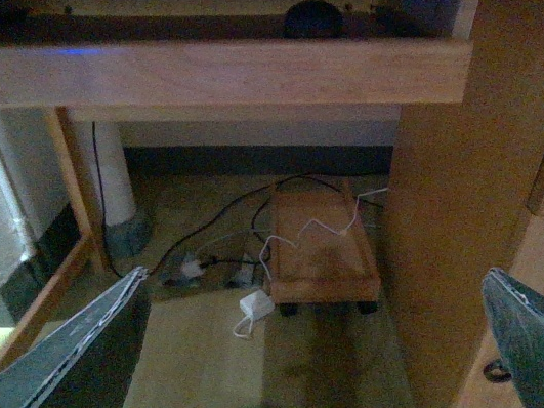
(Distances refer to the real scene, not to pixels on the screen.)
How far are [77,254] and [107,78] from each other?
2.603 feet

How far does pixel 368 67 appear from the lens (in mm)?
317

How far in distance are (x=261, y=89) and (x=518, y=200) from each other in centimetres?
29.0

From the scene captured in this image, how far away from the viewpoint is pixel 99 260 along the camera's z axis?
1.061 meters

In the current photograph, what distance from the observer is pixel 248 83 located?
1.062ft

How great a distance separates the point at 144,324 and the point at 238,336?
33.53 inches

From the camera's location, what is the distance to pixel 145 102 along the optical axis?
333 millimetres

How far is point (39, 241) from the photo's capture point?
95.5cm

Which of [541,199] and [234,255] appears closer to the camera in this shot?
[541,199]

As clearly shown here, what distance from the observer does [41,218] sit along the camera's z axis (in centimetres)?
95.5

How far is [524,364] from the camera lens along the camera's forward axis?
0.283 ft

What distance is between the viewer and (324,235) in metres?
1.071

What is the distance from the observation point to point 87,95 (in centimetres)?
33.3

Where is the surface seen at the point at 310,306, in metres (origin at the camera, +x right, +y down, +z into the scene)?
(0.093, 0.242, 0.978)

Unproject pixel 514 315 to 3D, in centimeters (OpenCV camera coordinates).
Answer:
(5.3, 2.4, 8.8)

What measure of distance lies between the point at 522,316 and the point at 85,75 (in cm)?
33.9

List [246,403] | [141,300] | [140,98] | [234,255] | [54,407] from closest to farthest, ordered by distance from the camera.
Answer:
1. [54,407]
2. [141,300]
3. [140,98]
4. [246,403]
5. [234,255]

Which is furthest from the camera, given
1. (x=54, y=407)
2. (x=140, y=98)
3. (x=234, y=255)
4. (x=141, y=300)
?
(x=234, y=255)

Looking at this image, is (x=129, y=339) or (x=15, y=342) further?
(x=15, y=342)

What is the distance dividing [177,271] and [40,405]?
1.017 metres

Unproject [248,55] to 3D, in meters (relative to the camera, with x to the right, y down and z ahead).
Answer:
(-0.018, -0.115, 0.315)

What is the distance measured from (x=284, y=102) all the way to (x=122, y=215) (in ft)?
2.778

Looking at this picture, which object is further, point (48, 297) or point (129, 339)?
point (48, 297)
